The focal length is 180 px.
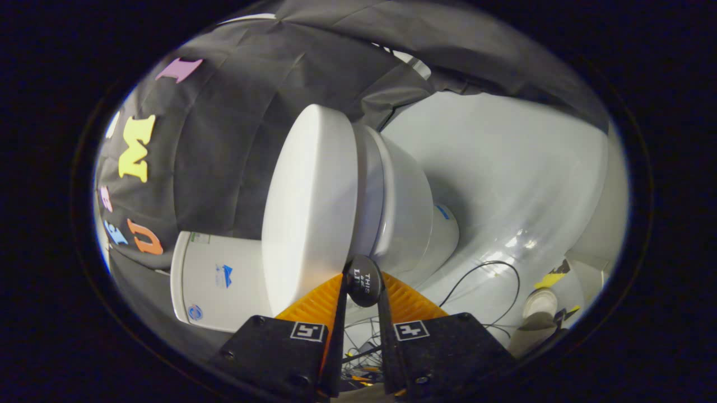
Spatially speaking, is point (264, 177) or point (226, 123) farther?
point (264, 177)

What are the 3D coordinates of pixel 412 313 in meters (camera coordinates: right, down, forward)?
(0.026, 0.066, 0.075)

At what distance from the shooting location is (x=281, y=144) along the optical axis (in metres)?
0.775

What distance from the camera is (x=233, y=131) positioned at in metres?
0.598

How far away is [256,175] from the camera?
80.2 cm

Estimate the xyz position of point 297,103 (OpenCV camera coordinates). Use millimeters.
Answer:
(-304, -529, 660)

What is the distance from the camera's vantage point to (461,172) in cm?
45.1

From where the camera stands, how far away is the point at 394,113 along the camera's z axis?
2.437 ft

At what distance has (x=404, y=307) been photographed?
0.083 meters

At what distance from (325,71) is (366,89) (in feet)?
0.723

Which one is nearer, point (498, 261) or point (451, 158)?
point (498, 261)

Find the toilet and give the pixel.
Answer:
[347,196]

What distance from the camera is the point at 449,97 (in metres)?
0.515

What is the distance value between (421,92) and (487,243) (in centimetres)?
73.5

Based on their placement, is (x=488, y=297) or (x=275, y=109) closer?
(x=488, y=297)

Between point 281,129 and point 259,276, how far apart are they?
0.720 metres

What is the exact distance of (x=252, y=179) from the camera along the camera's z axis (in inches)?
31.49

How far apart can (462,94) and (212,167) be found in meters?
1.148
